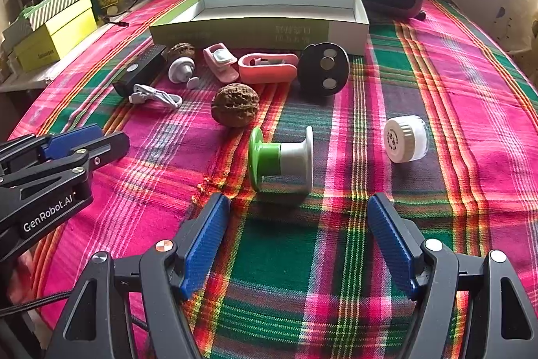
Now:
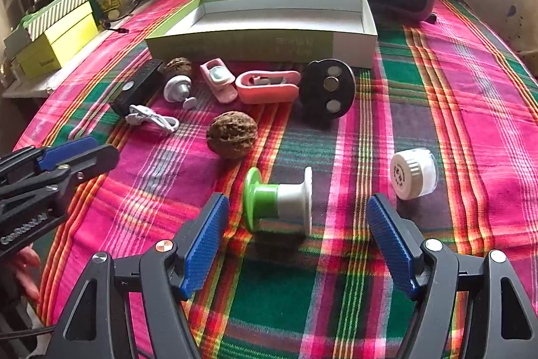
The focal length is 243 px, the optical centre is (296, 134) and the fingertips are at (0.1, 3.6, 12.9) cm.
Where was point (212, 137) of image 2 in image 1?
[218, 105]
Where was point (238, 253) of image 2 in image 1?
[241, 213]
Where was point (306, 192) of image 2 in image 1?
[308, 147]
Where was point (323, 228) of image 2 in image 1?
[323, 188]
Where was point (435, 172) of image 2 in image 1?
[426, 141]
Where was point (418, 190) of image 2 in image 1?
[411, 153]
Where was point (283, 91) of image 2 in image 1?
[282, 70]
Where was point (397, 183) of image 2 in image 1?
[391, 148]
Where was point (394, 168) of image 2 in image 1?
[387, 134]
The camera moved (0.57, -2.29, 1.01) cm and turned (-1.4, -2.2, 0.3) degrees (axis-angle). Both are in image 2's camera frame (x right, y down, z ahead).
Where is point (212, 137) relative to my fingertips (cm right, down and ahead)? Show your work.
In image 1: (218, 105)
Lens distortion: small
Corrected for the turn = (218, 105) rotated by (1.4, 2.2, -0.3) degrees = (228, 100)
Disparity in y = 100 - 137 = -37 px
Pixels from centre = 100 - 134 = -34 px
Depth = (focal length * move down - pixels from centre * move ahead) / disparity = (243 * (-2.29) - (-34) * 1.01) / (-37) = (-556.47 - (-34.34)) / (-37) = -522.13 / (-37) = 14.1 cm
Right of the camera = (x - centre x) * depth / focal length = (212 - 296) * 14.1 / 243 = -4.9 cm
Down from the camera = (y - centre y) * depth / focal length = (137 - 134) * 14.1 / 243 = 0.2 cm
Offset = (right, down, depth) - fingertips = (-4.9, 0.2, 14.1) - (0.1, 3.6, 12.9) = (-5.0, -3.4, 1.2) cm
Is that point where the fingertips would close? no
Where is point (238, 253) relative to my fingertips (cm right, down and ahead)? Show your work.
In image 1: (241, 213)
Lens distortion: too large to triangulate
Estimated depth: about 11.2 cm
Right of the camera: about -3.0 cm
Down from the camera: about 6.1 cm
Offset = (right, down, depth) - fingertips = (-3.0, 6.1, 11.2) - (0.1, 3.6, 12.9) = (-3.1, 2.5, -1.7) cm
Is that point where the fingertips would close? no
